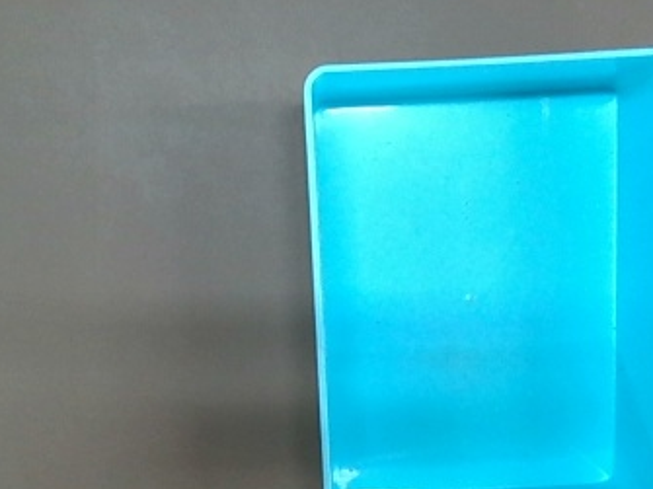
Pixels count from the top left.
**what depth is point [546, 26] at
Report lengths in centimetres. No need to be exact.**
about 55 cm

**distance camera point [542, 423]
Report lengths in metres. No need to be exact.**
about 0.58 m

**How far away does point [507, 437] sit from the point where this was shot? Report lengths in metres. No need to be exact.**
about 0.58 m

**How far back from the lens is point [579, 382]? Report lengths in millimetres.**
about 576 mm

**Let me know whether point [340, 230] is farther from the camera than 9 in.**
yes

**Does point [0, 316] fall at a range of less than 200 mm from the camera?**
no

